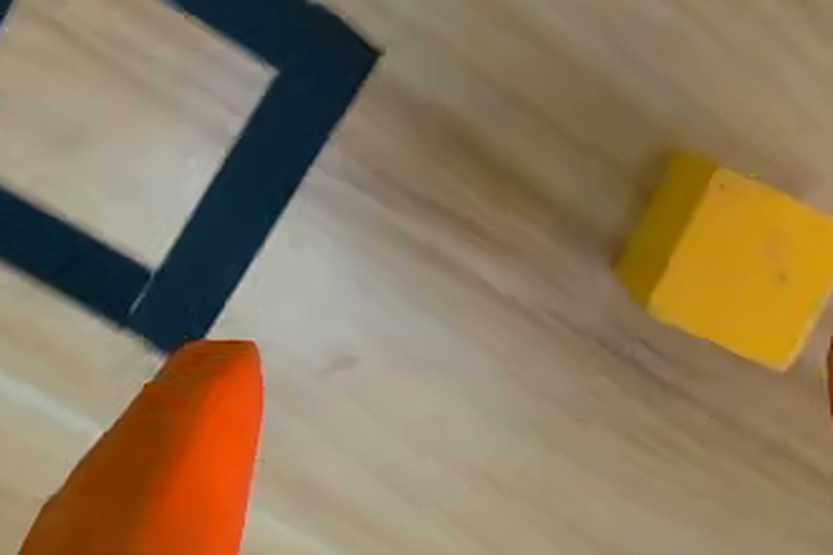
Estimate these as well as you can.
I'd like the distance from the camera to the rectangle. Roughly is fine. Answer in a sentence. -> That's 25 centimetres.
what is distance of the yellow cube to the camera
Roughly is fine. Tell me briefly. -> Estimated at 23 centimetres.
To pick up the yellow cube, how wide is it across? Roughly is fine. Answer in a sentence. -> It's about 5 centimetres across.
